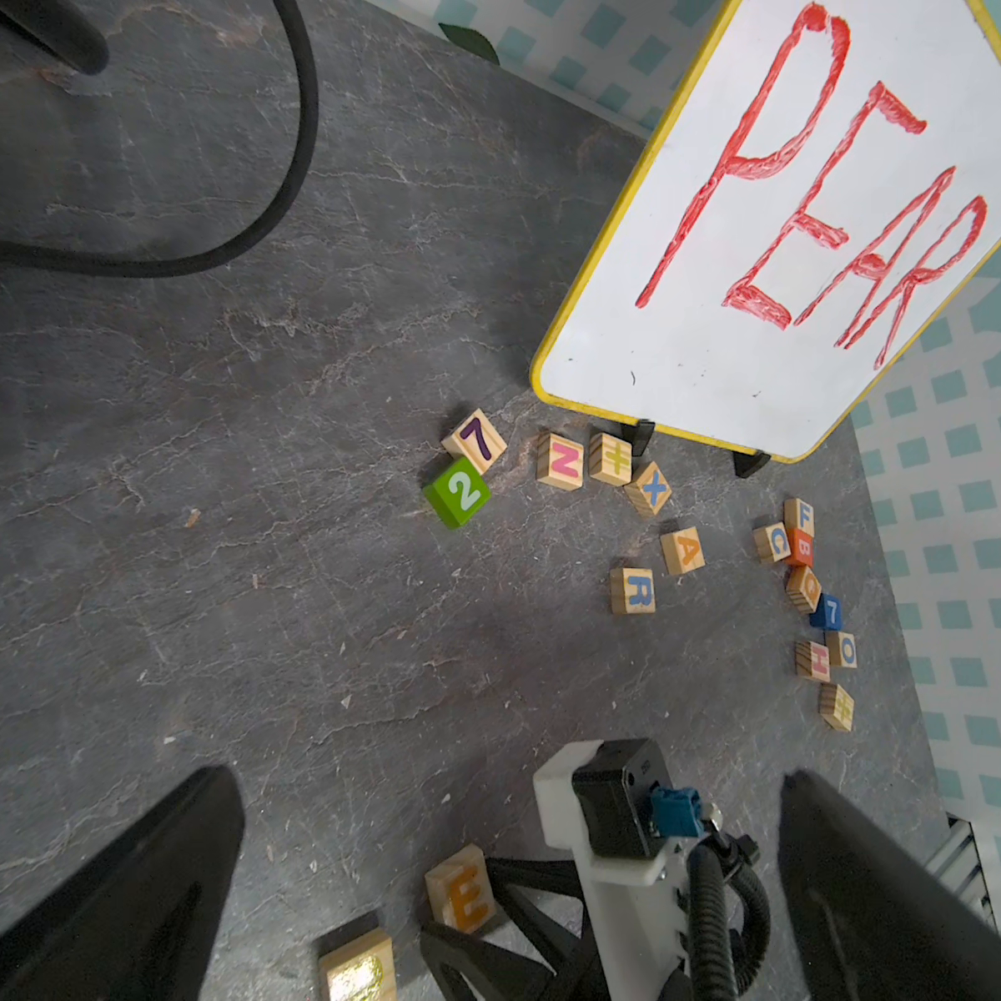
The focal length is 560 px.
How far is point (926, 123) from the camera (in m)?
0.338
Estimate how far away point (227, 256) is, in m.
0.264
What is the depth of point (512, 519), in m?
0.365
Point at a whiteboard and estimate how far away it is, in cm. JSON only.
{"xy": [850, 158], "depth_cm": 33.3}
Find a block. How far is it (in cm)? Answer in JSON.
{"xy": [455, 884], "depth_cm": 28.2}
